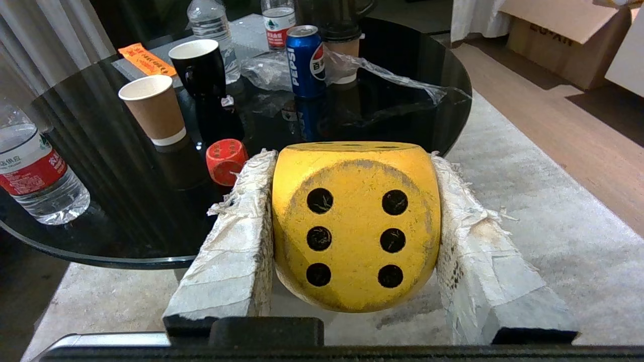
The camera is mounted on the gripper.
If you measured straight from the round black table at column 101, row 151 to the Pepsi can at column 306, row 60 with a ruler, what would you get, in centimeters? approx. 39.0 cm
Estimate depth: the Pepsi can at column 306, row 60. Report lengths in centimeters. approx. 57.0 cm
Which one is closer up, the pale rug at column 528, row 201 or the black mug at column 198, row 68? the black mug
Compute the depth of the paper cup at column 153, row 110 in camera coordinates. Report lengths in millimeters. approx. 501 mm
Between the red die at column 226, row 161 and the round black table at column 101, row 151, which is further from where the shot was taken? the round black table
